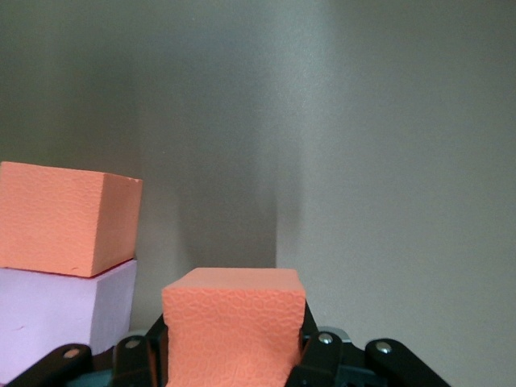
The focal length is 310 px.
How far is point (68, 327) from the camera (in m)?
0.172
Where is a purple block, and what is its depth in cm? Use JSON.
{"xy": [49, 310], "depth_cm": 17.2}
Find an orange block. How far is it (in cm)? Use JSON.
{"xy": [68, 221], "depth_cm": 17.2}
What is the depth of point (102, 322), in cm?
18.6
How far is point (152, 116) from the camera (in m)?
0.238
